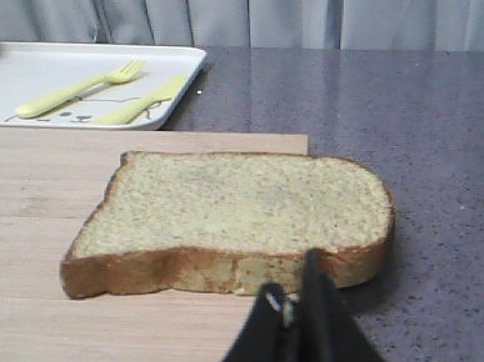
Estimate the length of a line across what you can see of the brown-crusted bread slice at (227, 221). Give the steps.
Physical size ~ 14.1 cm
Opposite edges: (83, 225), (393, 218)
Size in pixels = sqrt((393 - 83)**2 + (225 - 218)**2) = 310 px
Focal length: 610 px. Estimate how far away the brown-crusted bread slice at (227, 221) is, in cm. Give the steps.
Depth = focal length * physical size / size in pixels = 610 * 14.1 / 310 = 27.7 cm
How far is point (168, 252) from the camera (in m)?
0.256
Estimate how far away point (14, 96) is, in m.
0.549
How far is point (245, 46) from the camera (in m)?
0.769
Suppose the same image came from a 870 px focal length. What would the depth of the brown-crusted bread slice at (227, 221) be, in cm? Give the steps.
Depth = focal length * physical size / size in pixels = 870 * 14.1 / 310 = 39.6 cm
